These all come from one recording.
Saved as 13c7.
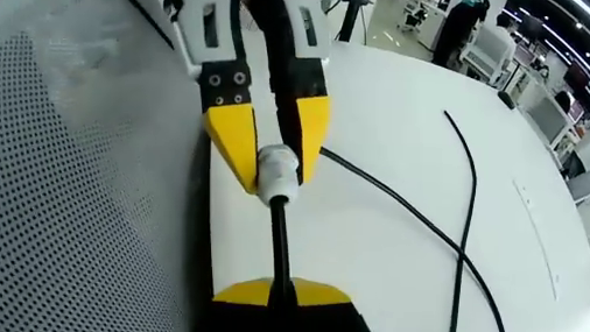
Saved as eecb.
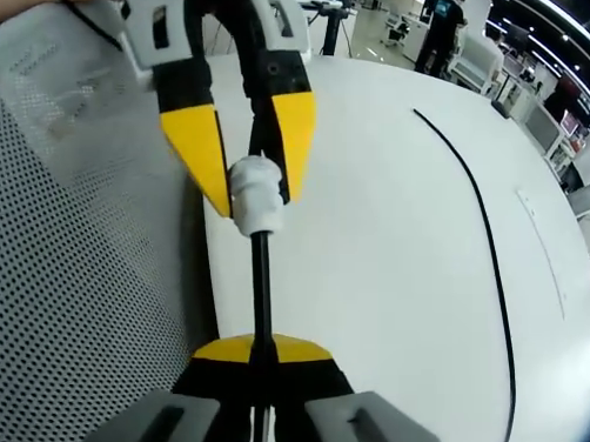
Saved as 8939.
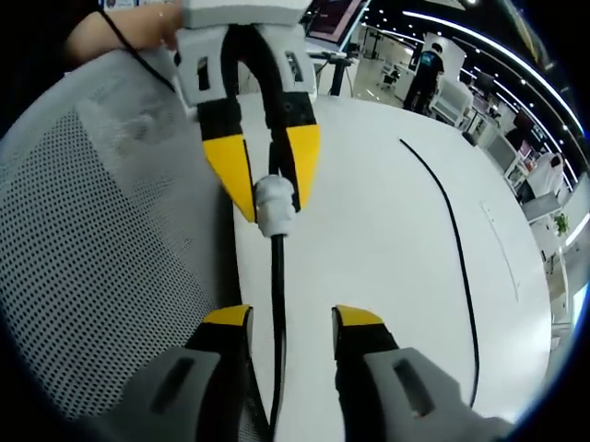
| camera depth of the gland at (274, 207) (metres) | 0.105 |
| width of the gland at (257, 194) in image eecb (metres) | 0.022 |
